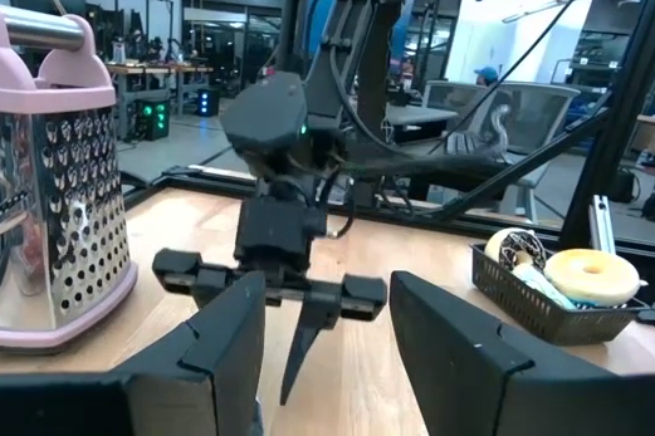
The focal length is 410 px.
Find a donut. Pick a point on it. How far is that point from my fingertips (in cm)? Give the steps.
Where the fingertips would meet: at (326, 285), depth ~ 11.0 cm
Donut: at (516, 248), depth ~ 50.3 cm
Ahead = object depth - fingertip depth = 50.3 - 11.0 = 39.3 cm
Right of the fingertips ~ 27.2 cm
Down from the fingertips ~ 2.3 cm
Total distance = sqrt(ahead**2 + right**2 + down**2) = sqrt(39.3**2 + 27.2**2 + 2.3**2) = 47.8 cm
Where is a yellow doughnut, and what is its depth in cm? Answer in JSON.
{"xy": [588, 273], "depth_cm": 43.6}
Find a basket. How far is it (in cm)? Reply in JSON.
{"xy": [563, 327], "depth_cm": 41.2}
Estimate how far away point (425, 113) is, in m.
1.303
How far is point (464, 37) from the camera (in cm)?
377.8
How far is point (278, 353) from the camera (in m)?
0.363
